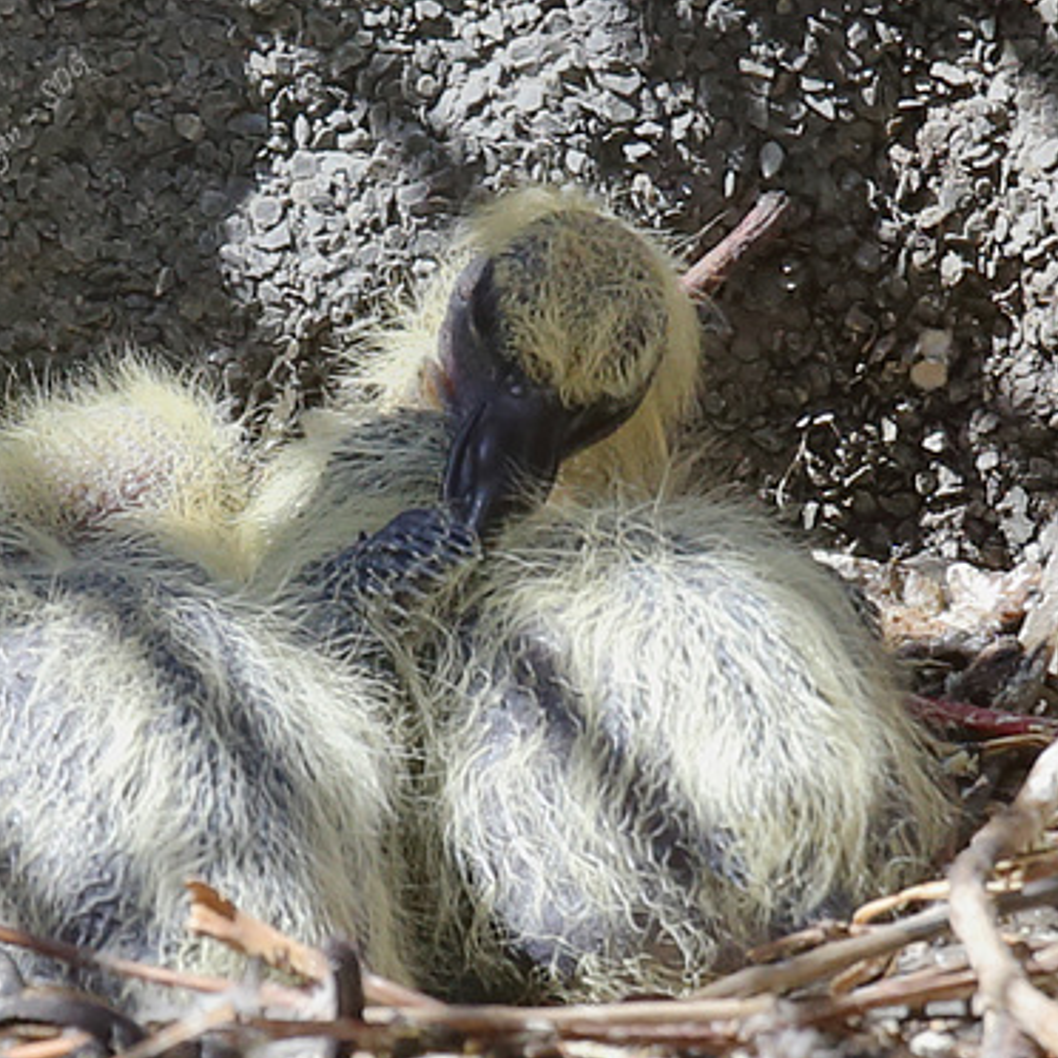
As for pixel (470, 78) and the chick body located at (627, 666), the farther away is pixel (470, 78).
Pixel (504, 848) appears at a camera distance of 397 mm.
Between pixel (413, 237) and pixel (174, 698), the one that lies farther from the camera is pixel (413, 237).
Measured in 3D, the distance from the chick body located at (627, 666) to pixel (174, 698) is 58 mm.
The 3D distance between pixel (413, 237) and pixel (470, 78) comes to 30 mm.
